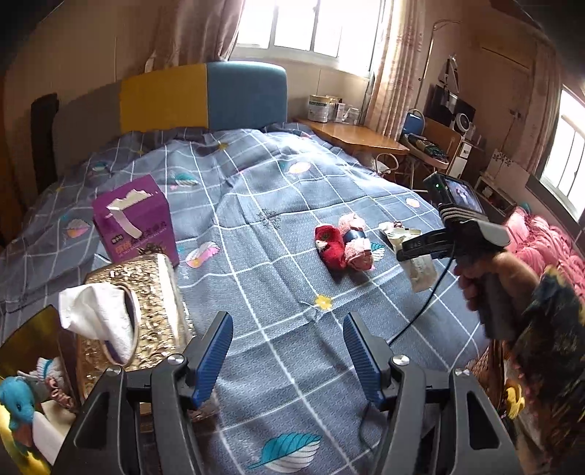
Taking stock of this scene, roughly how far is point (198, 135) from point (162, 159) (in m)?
0.277

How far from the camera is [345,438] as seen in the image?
18.7cm

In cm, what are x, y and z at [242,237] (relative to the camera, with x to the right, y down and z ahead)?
(-8.3, -3.3, 41.0)

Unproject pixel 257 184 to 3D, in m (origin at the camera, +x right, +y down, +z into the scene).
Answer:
(-0.076, -0.179, 0.545)

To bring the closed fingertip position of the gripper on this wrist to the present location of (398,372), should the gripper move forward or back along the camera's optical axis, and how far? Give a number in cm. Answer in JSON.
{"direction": "back", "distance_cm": 6.3}

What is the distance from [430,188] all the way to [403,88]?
1.513 meters

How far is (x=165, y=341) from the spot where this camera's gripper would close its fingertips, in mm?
106

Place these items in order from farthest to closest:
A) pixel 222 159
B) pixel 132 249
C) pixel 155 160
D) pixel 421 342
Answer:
pixel 222 159
pixel 155 160
pixel 421 342
pixel 132 249

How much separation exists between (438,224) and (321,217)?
381 millimetres

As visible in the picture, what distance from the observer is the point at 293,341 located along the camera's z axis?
279 millimetres

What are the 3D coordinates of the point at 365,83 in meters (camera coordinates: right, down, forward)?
(0.587, -1.282, 1.236)

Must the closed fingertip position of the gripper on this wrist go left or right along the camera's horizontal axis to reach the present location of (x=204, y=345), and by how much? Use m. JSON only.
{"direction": "left", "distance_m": 0.035}

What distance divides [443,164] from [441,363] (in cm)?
173.8

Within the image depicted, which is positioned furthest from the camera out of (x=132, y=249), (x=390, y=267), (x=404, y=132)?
(x=404, y=132)

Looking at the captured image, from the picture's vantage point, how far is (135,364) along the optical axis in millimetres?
131

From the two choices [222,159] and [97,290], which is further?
[222,159]

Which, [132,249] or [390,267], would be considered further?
[390,267]

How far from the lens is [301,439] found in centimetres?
18.5

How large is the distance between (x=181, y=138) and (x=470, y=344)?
1.073 m

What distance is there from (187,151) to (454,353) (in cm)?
90.5

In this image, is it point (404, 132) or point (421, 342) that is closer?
point (421, 342)

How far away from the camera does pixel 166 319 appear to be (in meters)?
0.167

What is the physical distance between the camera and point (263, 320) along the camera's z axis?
0.298 meters

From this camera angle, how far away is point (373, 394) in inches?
2.70

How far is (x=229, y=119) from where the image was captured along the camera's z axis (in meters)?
0.819

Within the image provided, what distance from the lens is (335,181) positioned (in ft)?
1.929

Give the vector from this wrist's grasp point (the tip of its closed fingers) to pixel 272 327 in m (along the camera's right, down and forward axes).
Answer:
(-0.019, 0.063, 0.161)
